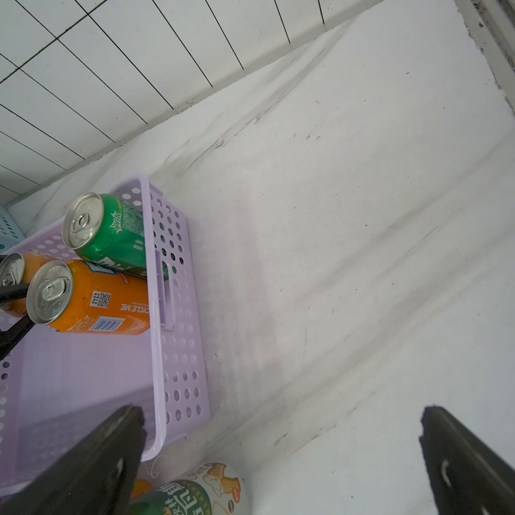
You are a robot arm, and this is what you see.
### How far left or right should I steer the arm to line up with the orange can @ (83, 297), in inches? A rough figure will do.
7 in left

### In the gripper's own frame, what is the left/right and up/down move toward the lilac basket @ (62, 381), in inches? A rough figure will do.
12 in left, 9 in down

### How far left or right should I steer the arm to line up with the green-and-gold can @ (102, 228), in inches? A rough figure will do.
7 in left

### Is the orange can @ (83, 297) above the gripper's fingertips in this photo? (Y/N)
Y

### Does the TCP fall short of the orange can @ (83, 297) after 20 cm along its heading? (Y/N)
N

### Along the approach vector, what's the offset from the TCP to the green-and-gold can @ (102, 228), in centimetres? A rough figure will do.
About 19 cm

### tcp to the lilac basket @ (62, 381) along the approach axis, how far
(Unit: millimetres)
About 210 mm

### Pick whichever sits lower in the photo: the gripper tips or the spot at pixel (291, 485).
The spot at pixel (291, 485)

